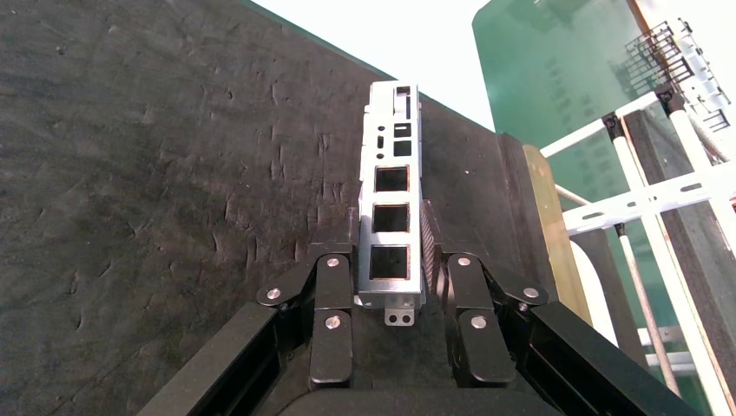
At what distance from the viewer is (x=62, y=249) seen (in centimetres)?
13.1

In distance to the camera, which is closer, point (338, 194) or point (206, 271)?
point (206, 271)

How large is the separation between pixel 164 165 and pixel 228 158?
0.030 m

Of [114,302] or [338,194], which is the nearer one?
[114,302]

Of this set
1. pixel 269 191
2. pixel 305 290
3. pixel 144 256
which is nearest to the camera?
pixel 305 290

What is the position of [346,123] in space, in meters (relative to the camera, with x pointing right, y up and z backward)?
(-0.015, 0.058, -0.248)

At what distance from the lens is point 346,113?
252 millimetres

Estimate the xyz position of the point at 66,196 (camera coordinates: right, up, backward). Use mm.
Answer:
(-111, 6, -137)

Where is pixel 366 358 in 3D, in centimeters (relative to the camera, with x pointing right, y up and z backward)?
(-0.1, -7.4, -19.2)

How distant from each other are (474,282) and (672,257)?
4.149 feet

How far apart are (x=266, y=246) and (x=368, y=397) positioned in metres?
0.122

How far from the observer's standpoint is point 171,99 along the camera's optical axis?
0.580 ft

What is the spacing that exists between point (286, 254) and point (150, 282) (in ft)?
0.196

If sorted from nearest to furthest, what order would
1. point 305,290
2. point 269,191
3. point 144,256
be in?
point 305,290 → point 144,256 → point 269,191

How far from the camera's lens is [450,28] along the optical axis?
0.699 m

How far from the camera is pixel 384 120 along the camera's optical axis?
0.193m

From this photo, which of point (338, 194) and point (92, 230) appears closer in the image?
point (92, 230)

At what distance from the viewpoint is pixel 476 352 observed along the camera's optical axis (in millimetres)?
85

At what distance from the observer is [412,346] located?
0.701 feet

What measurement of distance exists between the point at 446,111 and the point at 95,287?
0.933ft

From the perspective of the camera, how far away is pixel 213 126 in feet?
0.607

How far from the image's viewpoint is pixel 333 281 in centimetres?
11.2

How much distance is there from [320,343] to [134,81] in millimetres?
154
